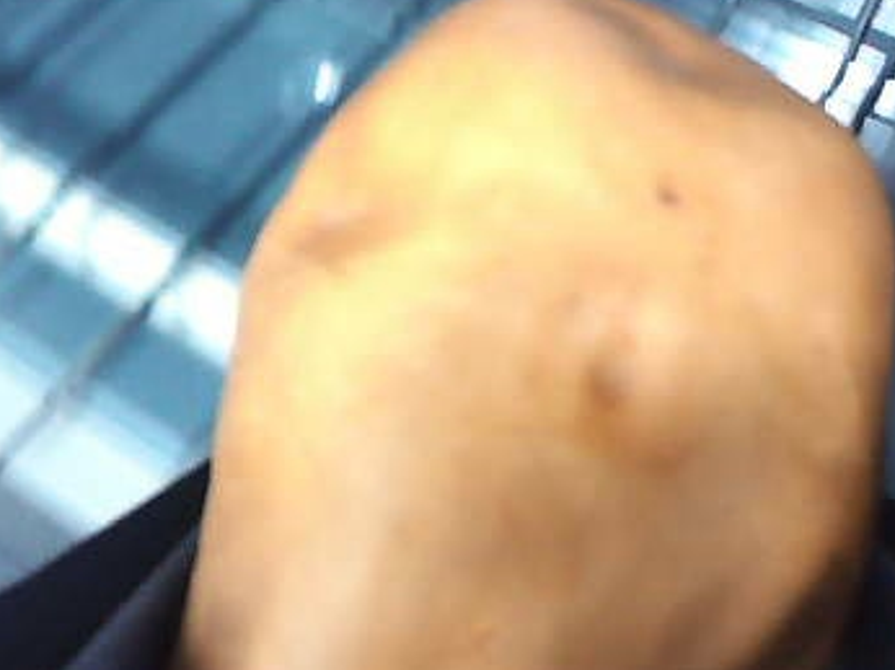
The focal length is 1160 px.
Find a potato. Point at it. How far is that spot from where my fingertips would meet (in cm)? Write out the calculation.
Where the fingertips would meet: pixel (531, 472), depth ≈ 13.4 cm
Potato: pixel (552, 435), depth ≈ 7.8 cm
Ahead = object depth - fingertip depth = 7.8 - 13.4 = -5.6 cm
Right of the fingertips ≈ 0.1 cm
Down from the fingertips ≈ -1.3 cm
Straight-line distance = √(ahead² + right² + down²) = √((-5.6)² + 0.1² + (-1.3)²) = 5.7 cm
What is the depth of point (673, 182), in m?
0.086
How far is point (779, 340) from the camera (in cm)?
8.5
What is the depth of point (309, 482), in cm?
7.9
